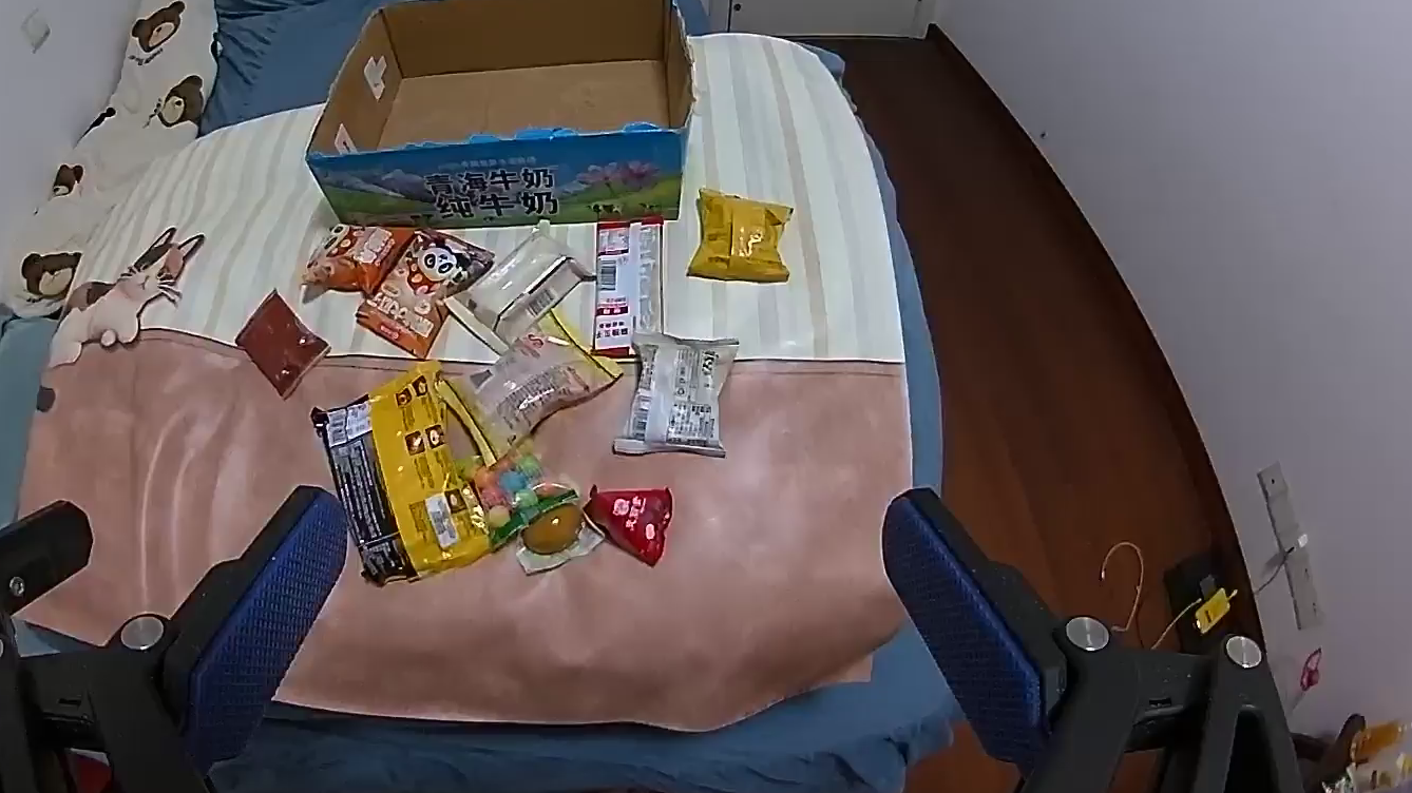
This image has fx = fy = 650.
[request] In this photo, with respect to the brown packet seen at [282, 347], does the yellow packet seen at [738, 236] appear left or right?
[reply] right
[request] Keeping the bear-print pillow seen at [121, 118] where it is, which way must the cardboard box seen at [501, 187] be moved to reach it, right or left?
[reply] left
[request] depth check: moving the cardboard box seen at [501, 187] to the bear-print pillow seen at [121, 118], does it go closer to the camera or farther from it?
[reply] farther
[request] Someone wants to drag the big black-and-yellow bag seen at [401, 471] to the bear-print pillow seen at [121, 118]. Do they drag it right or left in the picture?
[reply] left
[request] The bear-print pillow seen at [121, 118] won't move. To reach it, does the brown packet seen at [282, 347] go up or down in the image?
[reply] up
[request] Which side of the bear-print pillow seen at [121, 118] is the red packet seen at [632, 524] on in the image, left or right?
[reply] right
